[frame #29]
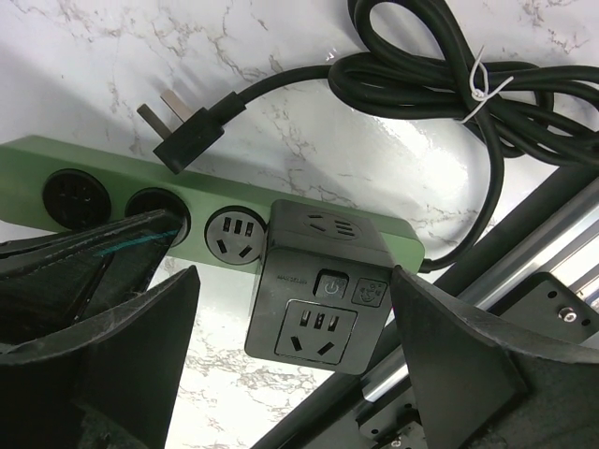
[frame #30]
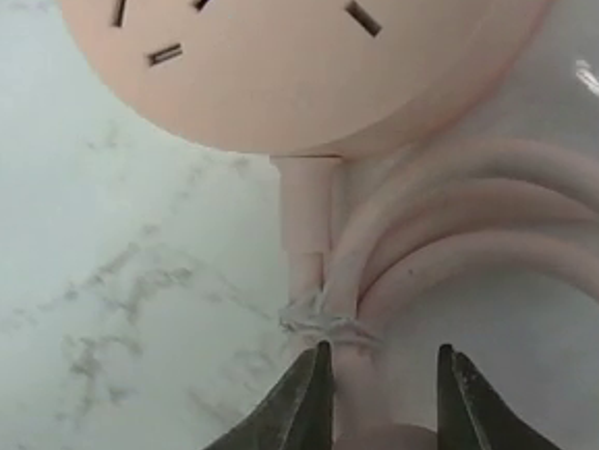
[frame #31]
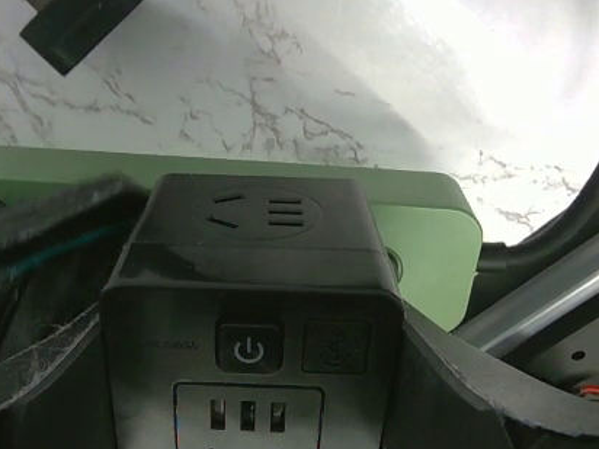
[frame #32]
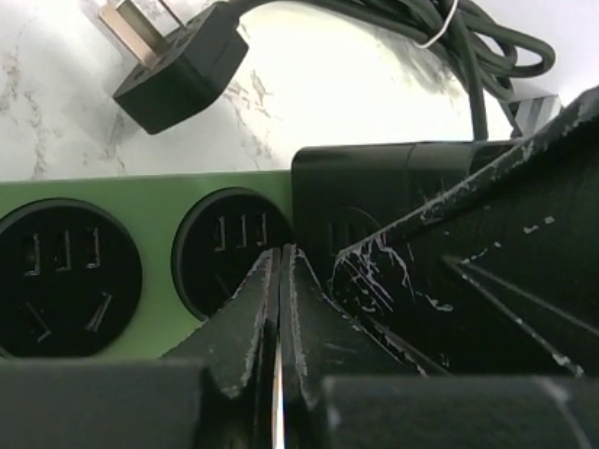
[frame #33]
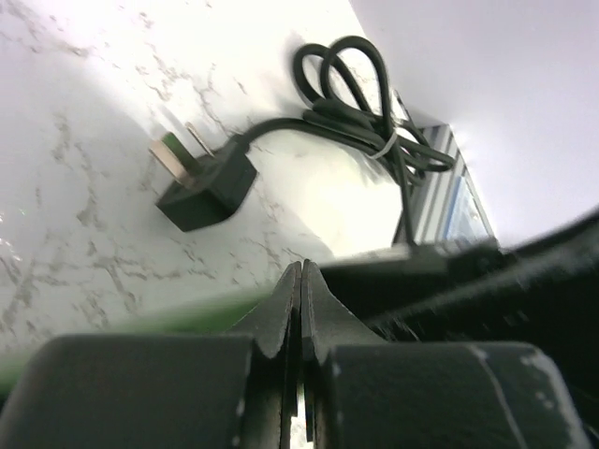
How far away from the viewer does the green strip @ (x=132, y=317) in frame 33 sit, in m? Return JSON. {"answer_m": 0.151}
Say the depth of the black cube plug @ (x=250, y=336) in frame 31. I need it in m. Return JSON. {"answer_m": 0.109}
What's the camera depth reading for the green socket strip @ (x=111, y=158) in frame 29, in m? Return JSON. {"answer_m": 0.209}
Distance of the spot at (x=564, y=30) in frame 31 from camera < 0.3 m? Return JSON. {"answer": true}
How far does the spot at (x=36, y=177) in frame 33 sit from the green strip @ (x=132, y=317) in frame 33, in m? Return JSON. {"answer_m": 0.064}
